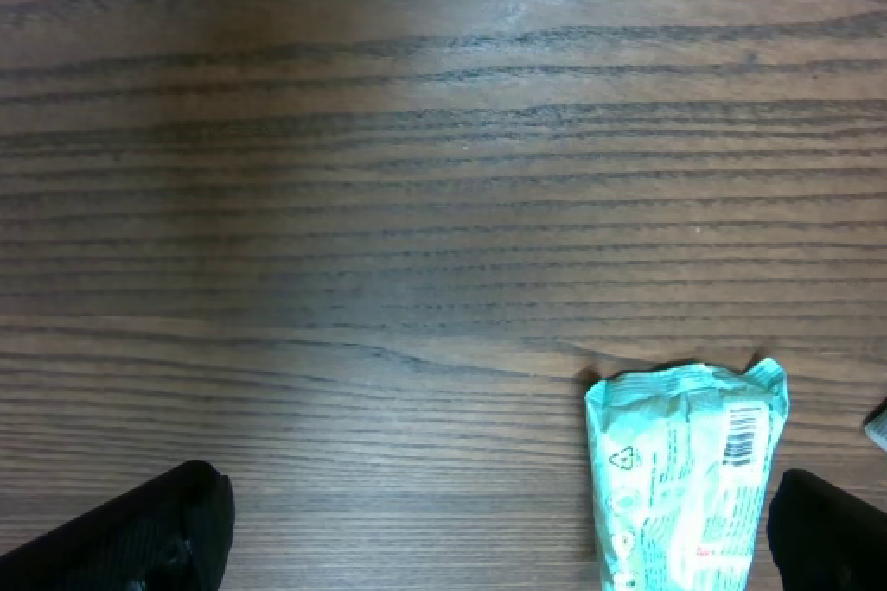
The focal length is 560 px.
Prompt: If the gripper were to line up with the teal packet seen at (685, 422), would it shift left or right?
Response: right

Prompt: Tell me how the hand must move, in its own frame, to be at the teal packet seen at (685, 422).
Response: 7.0 cm to the right, 5.6 cm down and 9.0 cm forward

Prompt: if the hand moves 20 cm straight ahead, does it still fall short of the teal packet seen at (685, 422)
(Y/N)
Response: N

